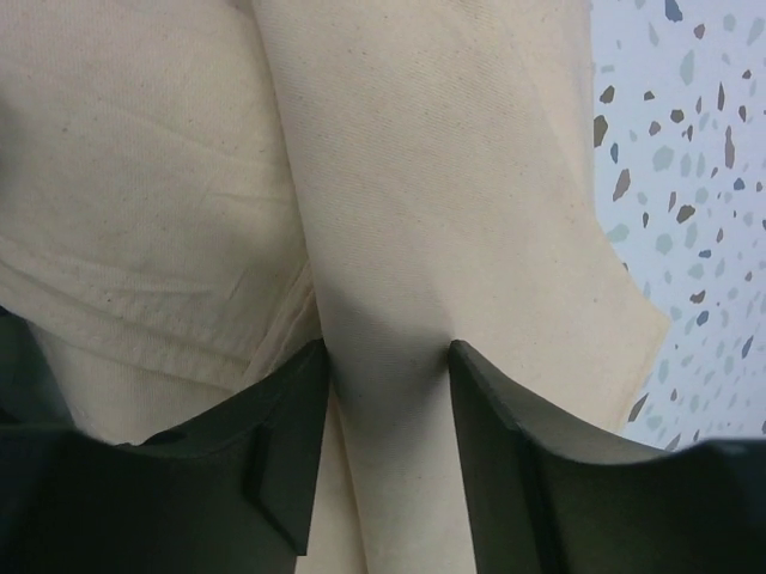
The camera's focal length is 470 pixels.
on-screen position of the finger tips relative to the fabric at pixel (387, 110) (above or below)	below
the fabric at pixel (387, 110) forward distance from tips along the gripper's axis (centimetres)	4.3
